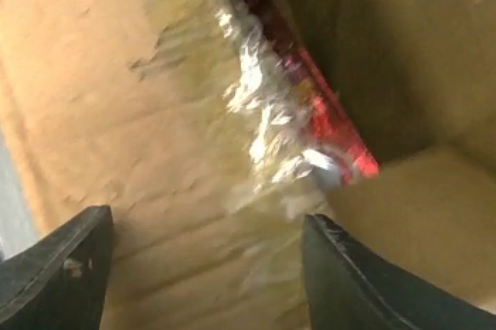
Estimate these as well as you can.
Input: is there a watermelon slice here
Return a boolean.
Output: False
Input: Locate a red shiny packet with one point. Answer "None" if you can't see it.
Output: (329, 116)
